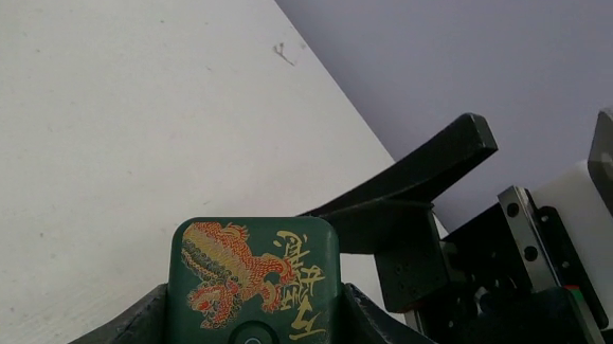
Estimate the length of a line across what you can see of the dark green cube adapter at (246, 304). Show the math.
True span ≈ 5.3 cm
Edge pixels: (167, 304), (339, 304)
Span in pixels = 339 - 167 = 172 px
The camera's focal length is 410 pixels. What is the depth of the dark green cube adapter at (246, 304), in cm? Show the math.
Depth = focal length * true span / span in pixels = 410 * 5.3 / 172 = 12.6 cm
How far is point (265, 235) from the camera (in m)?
0.14
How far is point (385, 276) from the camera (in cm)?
23.1
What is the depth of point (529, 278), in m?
0.17
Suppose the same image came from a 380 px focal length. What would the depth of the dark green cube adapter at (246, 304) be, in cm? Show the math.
Depth = focal length * true span / span in pixels = 380 * 5.3 / 172 = 11.7 cm
